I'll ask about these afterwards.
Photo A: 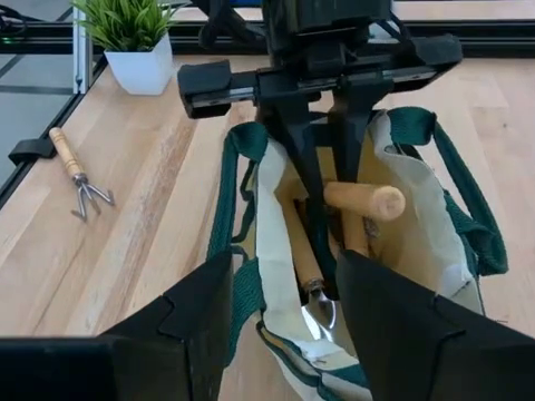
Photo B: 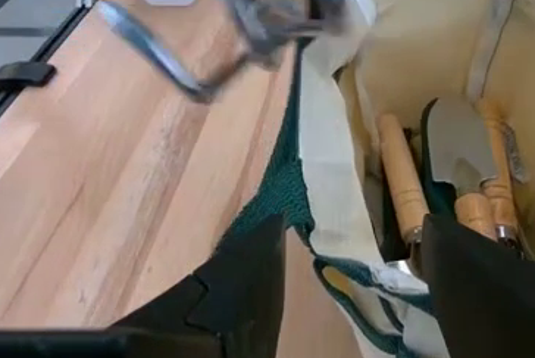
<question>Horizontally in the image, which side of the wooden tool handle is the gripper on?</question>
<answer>left</answer>
